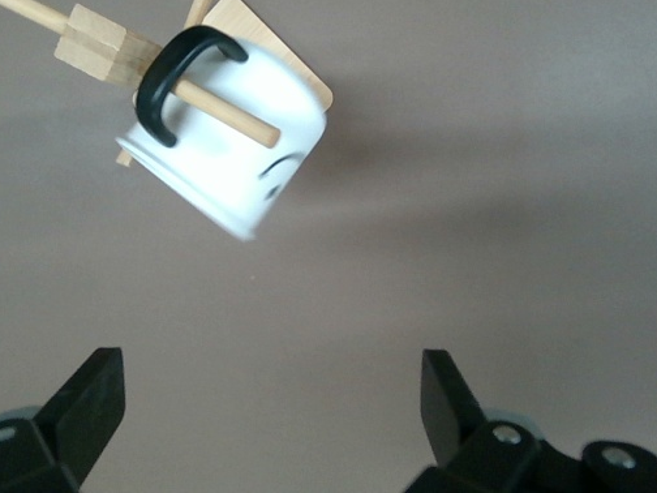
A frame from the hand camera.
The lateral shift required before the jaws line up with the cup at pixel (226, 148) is 3.1 cm left.
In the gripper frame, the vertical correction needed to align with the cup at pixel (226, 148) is 7.3 cm up.
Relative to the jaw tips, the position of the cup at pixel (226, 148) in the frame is higher.
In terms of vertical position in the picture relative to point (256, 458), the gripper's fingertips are further up.
